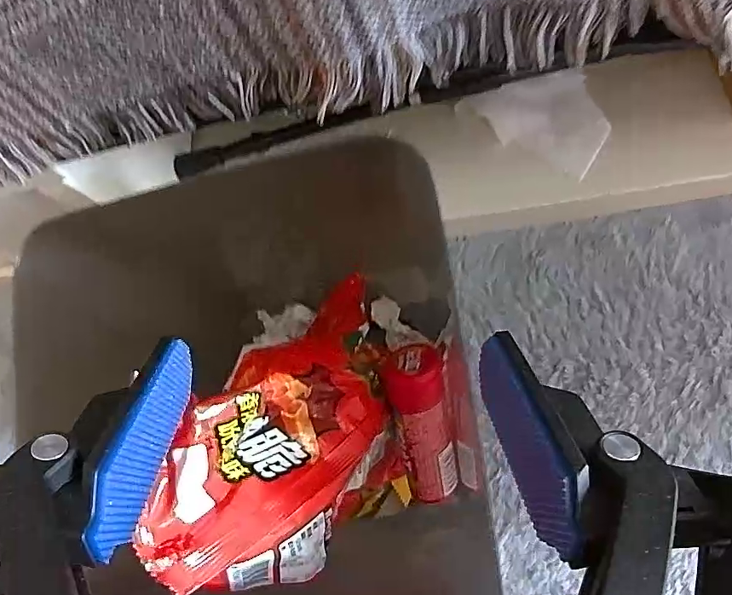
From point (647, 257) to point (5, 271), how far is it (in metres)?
0.583

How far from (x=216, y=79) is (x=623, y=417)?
34.8 cm

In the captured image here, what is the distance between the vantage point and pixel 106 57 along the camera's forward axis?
0.442 ft

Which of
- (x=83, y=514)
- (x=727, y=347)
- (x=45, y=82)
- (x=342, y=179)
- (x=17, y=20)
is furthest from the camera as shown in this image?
(x=727, y=347)

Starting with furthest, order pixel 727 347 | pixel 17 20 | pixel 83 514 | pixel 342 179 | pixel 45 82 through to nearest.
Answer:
pixel 727 347
pixel 342 179
pixel 45 82
pixel 17 20
pixel 83 514

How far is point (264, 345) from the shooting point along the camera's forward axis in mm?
191

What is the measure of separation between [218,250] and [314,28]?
9.3 centimetres

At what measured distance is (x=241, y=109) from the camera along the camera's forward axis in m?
0.176

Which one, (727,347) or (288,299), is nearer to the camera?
(288,299)

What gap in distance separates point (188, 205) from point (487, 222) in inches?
9.52

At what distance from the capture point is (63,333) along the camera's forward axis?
0.643 ft

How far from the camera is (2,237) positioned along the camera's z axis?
1.389 ft

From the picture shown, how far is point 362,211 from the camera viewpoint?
18.3 cm

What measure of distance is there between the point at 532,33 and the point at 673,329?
295 millimetres

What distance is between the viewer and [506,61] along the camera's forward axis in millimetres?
163

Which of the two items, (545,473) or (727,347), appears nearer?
(545,473)

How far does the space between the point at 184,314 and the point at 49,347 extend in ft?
0.222

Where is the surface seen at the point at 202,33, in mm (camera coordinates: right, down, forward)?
(-47, -75, 132)

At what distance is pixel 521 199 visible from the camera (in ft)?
1.179

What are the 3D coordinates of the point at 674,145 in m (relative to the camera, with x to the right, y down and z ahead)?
(0.239, -0.106, 0.339)

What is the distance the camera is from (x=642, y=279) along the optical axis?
362 millimetres

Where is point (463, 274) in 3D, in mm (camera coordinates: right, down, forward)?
(74, -16, 390)

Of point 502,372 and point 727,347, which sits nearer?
point 502,372
